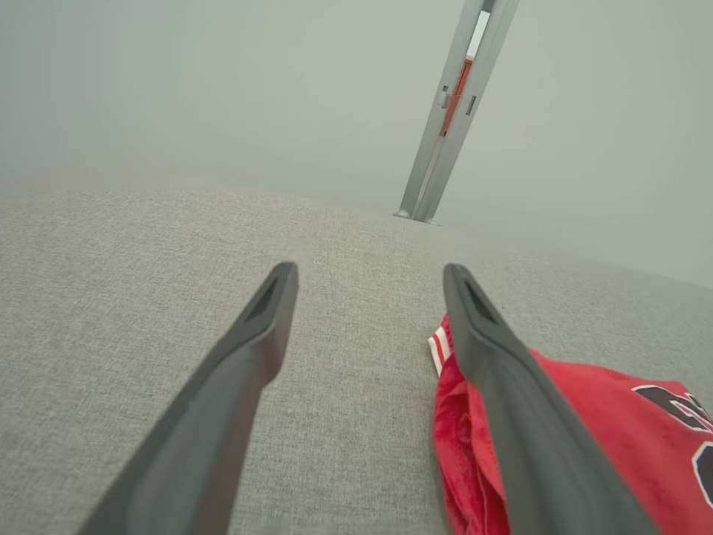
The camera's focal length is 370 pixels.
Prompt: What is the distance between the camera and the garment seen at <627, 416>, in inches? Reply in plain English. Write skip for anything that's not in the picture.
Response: The camera sees the garment seen at <627, 416> at a depth of 7.7 in.

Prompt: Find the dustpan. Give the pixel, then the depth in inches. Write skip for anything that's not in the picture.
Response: skip

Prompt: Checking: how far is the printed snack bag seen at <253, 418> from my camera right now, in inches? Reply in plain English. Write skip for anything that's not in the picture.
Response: skip

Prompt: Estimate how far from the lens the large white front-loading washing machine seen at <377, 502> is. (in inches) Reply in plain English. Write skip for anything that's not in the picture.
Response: skip

